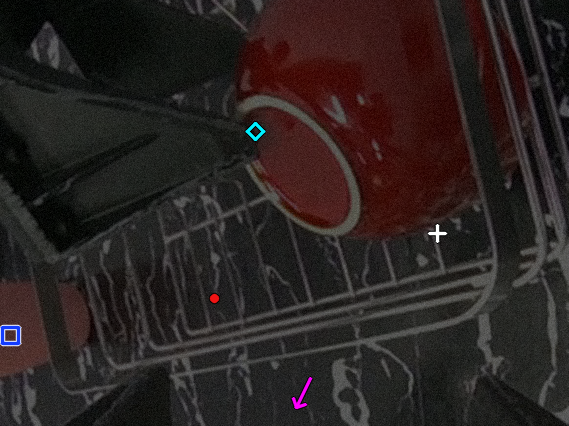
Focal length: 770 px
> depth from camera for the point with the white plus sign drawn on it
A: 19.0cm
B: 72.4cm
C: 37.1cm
C
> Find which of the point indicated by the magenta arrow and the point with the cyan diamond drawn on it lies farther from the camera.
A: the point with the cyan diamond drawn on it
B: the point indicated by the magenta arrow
B
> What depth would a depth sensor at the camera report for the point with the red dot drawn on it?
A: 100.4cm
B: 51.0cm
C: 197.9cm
B
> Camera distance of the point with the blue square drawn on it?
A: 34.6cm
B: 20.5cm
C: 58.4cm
C
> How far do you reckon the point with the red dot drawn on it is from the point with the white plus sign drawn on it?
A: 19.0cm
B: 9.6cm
A
